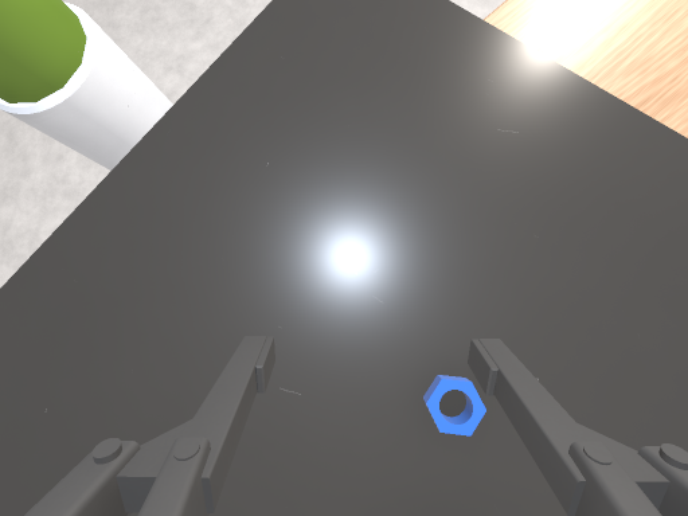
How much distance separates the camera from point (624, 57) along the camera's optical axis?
20.7cm

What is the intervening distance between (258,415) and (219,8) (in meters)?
1.53

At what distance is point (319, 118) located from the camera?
22.1cm

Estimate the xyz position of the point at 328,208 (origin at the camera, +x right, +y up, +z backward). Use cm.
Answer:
(-1.0, 3.1, -20.9)

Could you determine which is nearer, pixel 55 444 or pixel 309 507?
pixel 309 507

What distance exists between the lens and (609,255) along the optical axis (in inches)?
7.35

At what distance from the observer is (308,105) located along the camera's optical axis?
0.22 meters

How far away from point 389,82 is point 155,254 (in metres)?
0.19

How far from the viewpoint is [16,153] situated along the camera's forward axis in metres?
1.22

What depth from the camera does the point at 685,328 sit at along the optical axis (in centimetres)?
17.6

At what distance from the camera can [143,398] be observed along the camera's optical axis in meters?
0.20

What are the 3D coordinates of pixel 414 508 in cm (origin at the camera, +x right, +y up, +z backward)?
(3.7, -13.0, -17.4)

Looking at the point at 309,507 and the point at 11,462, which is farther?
the point at 11,462

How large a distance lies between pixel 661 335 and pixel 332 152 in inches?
8.27

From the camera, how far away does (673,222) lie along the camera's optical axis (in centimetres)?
18.6

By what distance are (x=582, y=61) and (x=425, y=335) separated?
19.8 centimetres

